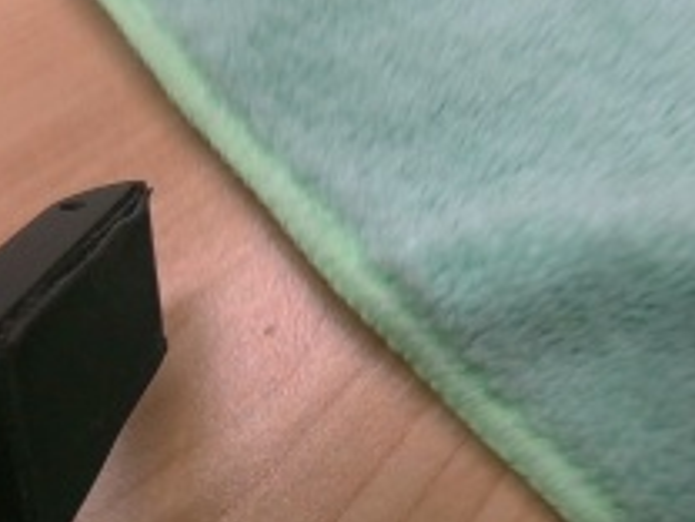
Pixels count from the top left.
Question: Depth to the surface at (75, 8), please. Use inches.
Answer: Somewhere near 5in.

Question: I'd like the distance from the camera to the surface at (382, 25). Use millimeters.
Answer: I'd estimate 123mm.

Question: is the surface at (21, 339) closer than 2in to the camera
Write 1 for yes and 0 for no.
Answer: 0

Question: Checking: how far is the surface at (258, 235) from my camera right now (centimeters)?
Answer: Approximately 12cm.

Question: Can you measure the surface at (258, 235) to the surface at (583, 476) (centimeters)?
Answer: The distance is about 6cm.

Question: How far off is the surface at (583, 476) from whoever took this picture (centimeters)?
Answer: The surface at (583, 476) sits about 10cm away.

